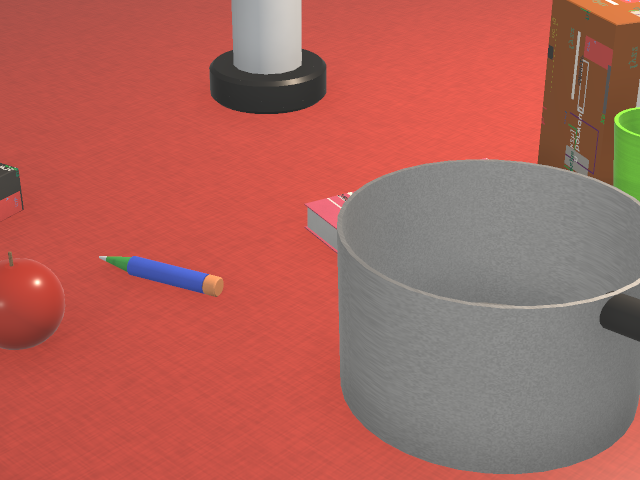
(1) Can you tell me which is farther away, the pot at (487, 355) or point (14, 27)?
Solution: Point (14, 27).
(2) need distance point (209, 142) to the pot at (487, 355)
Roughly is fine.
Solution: Around 54 cm.
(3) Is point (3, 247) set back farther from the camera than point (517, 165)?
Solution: Yes.
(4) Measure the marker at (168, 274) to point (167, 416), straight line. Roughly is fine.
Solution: Around 16 cm.
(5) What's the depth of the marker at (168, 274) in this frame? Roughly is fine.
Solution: Around 88 cm.
